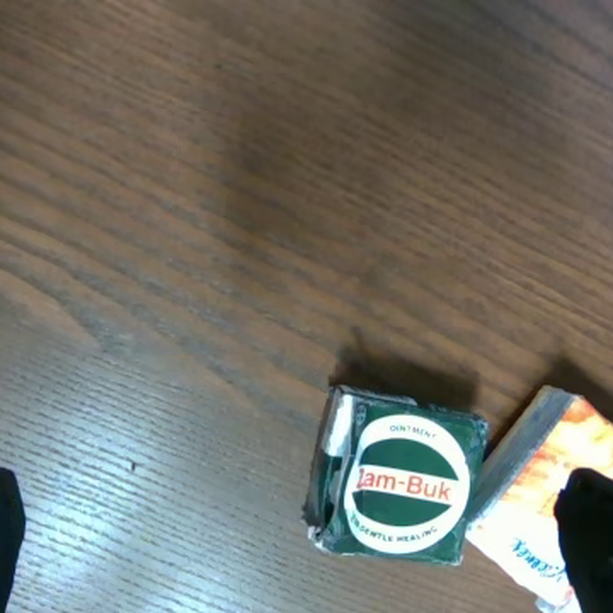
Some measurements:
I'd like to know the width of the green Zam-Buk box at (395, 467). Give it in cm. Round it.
Probably around 6 cm.
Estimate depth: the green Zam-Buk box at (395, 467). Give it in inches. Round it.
Around 8 in.
